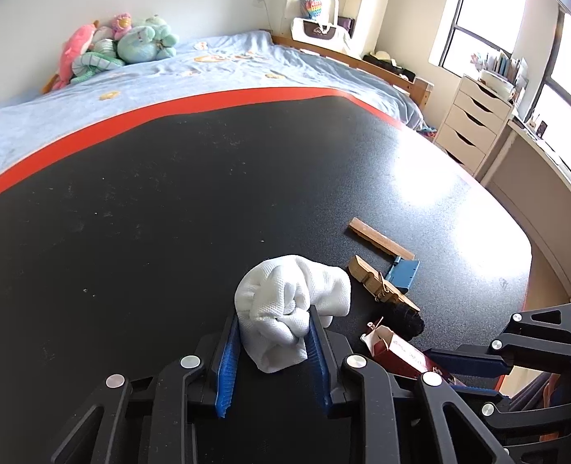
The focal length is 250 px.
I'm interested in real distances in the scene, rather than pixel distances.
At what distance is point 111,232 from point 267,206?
133 mm

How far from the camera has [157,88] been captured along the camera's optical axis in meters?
0.597

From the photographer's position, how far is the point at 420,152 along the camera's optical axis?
338mm

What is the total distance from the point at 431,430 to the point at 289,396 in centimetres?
8.0

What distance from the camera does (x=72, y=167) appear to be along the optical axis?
0.211 meters

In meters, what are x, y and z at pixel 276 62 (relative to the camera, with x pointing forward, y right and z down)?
(0.970, -0.029, -0.782)

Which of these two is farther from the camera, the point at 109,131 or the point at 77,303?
the point at 109,131

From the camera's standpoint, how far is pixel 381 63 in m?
1.613

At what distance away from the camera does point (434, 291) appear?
6.37 inches

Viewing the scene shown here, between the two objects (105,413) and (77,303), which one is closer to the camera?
(105,413)

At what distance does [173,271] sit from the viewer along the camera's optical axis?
0.157 metres

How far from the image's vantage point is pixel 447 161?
1.119ft

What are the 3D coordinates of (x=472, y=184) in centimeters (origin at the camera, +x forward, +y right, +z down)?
(30.8, 29.1, -8.0)

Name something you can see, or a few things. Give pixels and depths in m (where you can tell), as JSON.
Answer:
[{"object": "pale blue printed cover", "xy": [171, 85], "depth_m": 0.622}, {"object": "bright window", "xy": [480, 19]}]

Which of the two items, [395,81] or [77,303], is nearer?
[77,303]

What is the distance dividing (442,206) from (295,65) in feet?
3.196

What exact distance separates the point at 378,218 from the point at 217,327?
0.524 feet

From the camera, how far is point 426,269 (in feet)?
0.577
